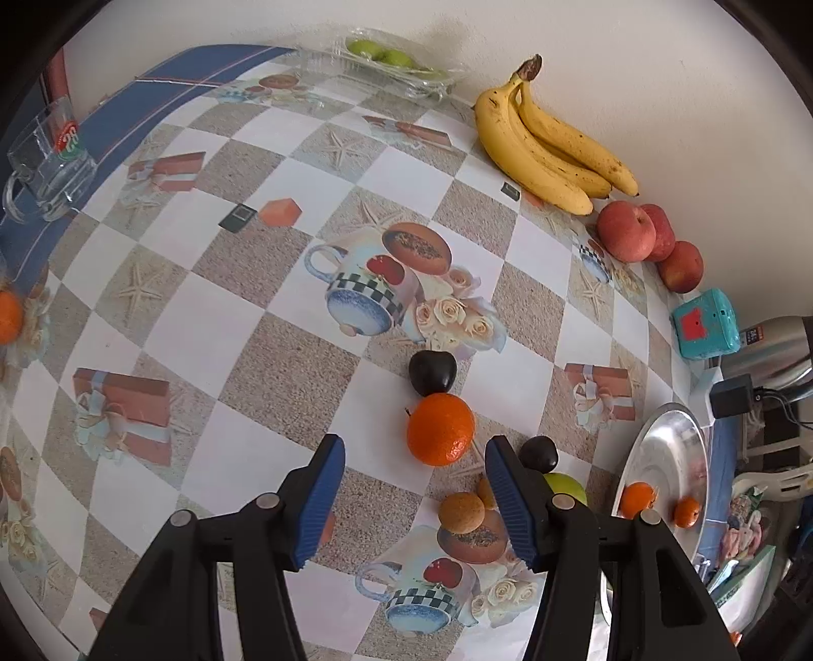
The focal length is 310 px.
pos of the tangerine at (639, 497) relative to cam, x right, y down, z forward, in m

(0.194, 0.118, 0.194)

